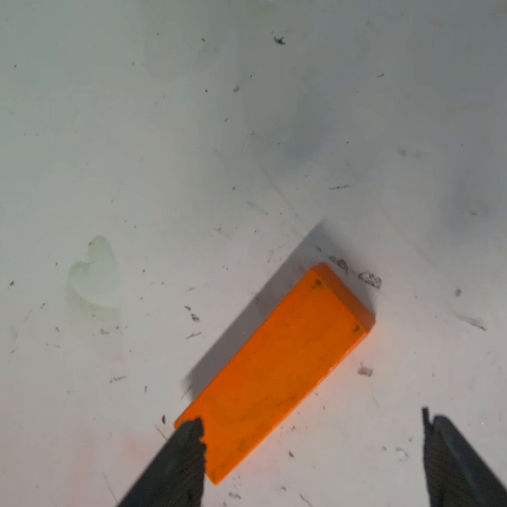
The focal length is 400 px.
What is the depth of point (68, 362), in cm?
20.7
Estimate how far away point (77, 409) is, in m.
0.206
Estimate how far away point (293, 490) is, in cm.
16.1
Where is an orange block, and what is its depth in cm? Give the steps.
Pixel: (320, 321)
Opposite edges: (242, 347), (299, 402)
Size in the image = √((299 - 242)² + (402 - 347)²) = 79 px
Actual size ≈ 2.8 cm
Distance = focal length · actual size / size in the image = 400 · 2.8 / 79 = 14.2 cm
